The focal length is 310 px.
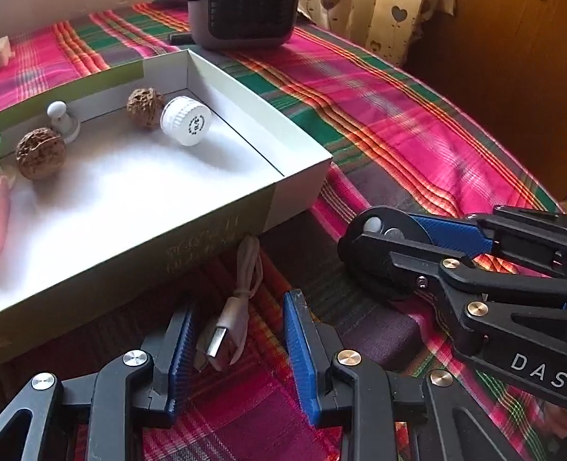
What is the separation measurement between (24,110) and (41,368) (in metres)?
0.159

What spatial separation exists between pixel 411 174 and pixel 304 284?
0.128 m

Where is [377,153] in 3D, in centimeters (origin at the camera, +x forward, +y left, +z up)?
(21.8, -7.0, 5.5)

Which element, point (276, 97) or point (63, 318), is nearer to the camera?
point (63, 318)

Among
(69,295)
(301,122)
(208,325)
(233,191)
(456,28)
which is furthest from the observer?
(456,28)

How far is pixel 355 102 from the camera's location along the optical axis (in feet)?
0.860

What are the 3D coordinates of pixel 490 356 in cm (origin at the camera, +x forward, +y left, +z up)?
(7.1, -6.1, -3.6)

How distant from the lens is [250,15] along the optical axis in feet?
0.841

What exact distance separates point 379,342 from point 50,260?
0.158 meters

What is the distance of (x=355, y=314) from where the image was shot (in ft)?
0.455

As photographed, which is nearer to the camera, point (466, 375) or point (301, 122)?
point (466, 375)

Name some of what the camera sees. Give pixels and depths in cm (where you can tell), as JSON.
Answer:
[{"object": "coiled white USB cable", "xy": [241, 275]}, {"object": "disc", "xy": [387, 219], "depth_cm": 14.7}, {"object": "white cap", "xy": [186, 123], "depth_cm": 16.4}, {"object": "shallow green-sided box", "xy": [292, 189], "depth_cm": 14.2}]

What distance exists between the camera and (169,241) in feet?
0.348

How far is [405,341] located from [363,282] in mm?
36

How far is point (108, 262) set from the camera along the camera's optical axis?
0.295ft

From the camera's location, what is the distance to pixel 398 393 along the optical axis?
7.2 centimetres

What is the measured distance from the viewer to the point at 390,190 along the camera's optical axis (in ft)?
0.643

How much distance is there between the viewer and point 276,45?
11.95 inches
